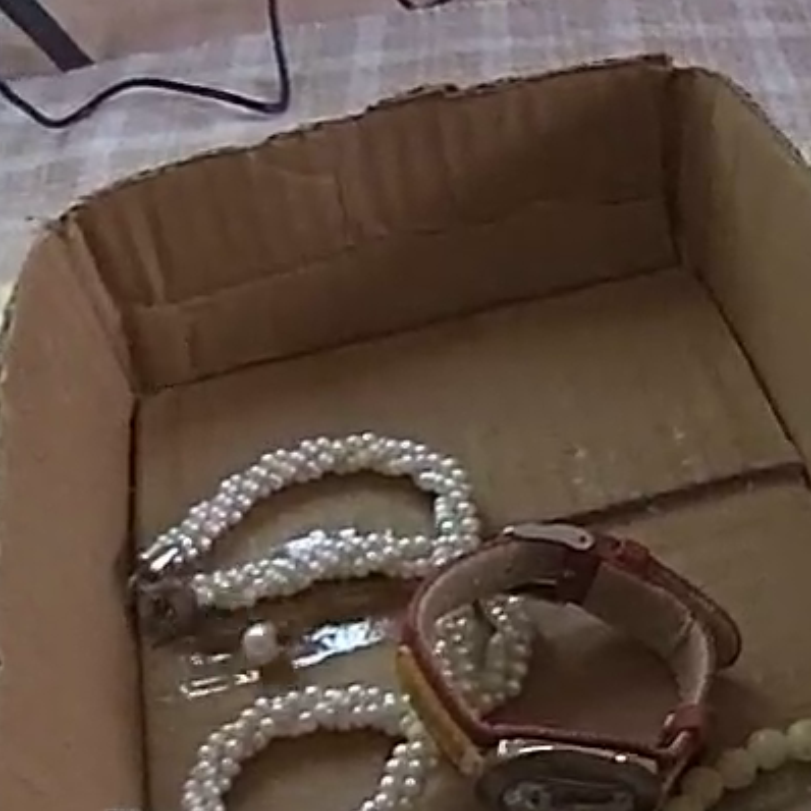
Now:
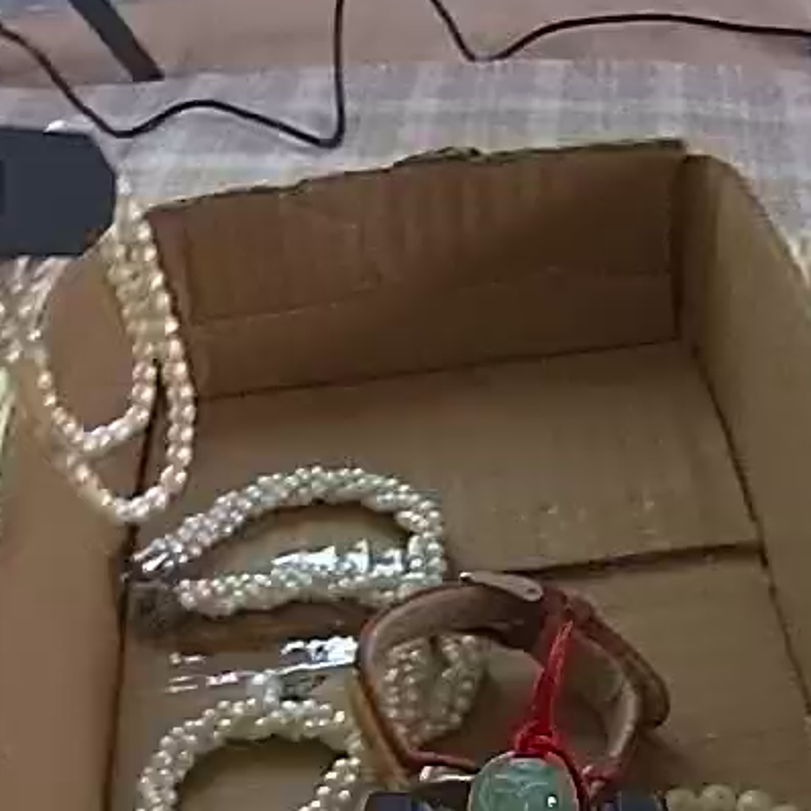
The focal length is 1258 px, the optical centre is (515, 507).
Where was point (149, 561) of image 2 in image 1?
[157, 559]
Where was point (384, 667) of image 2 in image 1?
[432, 639]
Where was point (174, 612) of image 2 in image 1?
[191, 610]
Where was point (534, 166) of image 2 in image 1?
[514, 95]
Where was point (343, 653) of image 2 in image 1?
[381, 632]
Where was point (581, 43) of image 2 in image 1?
out of view
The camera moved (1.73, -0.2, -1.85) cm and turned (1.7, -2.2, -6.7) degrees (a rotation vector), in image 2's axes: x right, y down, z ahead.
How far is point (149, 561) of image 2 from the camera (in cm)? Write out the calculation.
Match in image 1: (157, 559)
Lens distortion: too large to triangulate
Estimated depth ≈ 28.7 cm
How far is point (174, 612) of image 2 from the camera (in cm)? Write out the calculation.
Match in image 1: (191, 610)
Lens distortion: too large to triangulate
Estimated depth ≈ 28.4 cm
